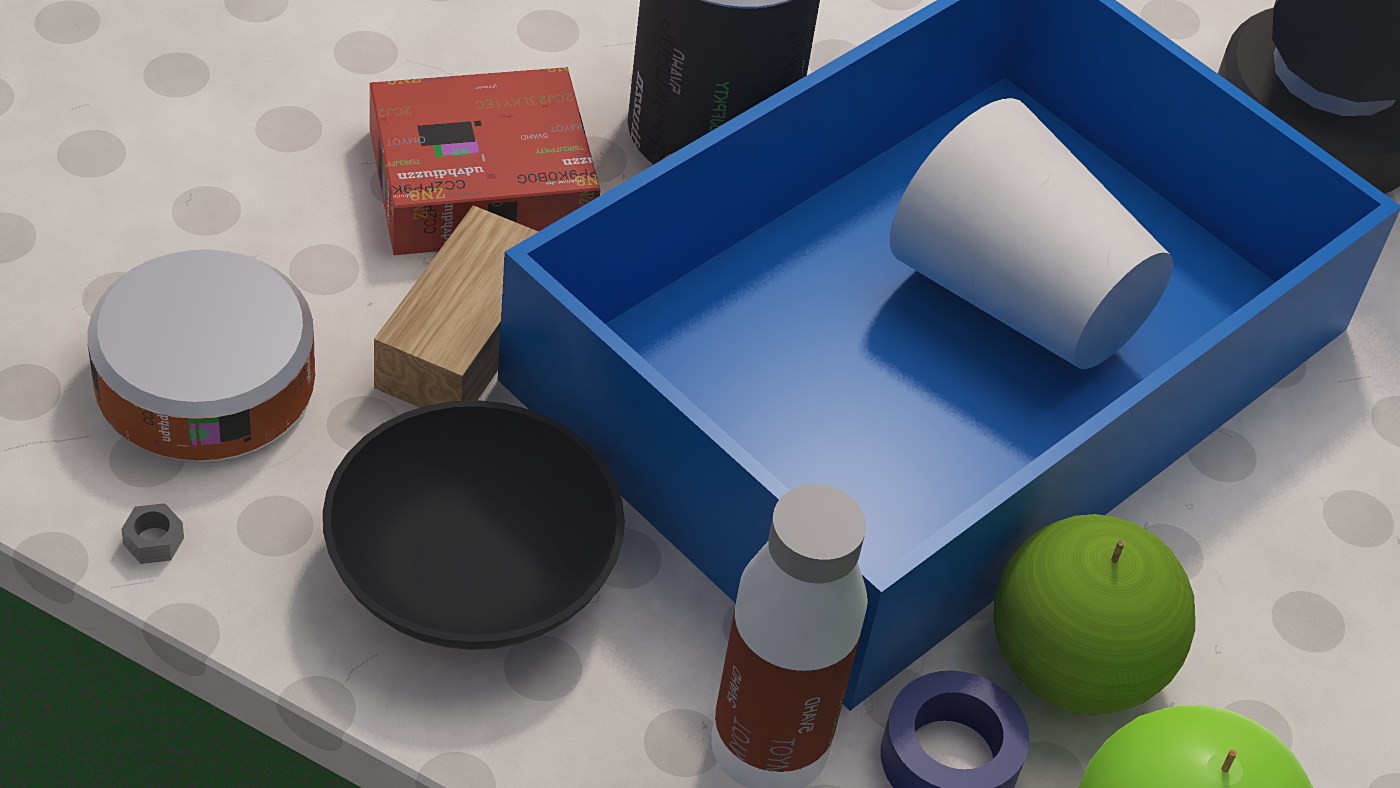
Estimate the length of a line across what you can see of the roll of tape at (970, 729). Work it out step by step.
True size ~ 5.1 cm
Endpoints: (885, 729), (1027, 729)
Size in the image = 1027 - 885 = 142 px
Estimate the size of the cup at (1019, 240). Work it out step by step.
True size ~ 11.0 cm
Endpoints: (931, 152), (1123, 344)
Size in the image = sqrt((1123 - 931)**2 + (344 - 152)**2) = 272 px
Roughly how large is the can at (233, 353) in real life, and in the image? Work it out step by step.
True size ~ 8.4 cm
Endpoints: (90, 361), (314, 349)
Size in the image = sqrt((314 - 90)**2 + (361 - 349)**2) = 224 px
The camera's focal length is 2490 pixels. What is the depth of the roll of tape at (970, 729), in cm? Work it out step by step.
Distance = focal length * true size / size in the image = 2490 * 5.1 / 142 = 89.4 cm
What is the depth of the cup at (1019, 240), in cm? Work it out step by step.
Distance = focal length * true size / size in the image = 2490 * 11.0 / 272 = 100.7 cm
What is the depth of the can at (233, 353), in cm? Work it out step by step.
Distance = focal length * true size / size in the image = 2490 * 8.4 / 224 = 93.4 cm
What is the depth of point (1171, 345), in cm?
103.4
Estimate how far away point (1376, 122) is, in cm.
108.8
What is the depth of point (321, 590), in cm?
91.8
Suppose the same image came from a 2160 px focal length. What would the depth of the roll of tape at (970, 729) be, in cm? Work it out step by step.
Distance = focal length * true size / size in the image = 2160 * 5.1 / 142 = 77.6 cm
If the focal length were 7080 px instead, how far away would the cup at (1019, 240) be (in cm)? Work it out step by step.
Distance = focal length * true size / size in the image = 7080 * 11.0 / 272 = 286.3 cm
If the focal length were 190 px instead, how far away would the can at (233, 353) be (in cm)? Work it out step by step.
Distance = focal length * true size / size in the image = 190 * 8.4 / 224 = 7.1 cm
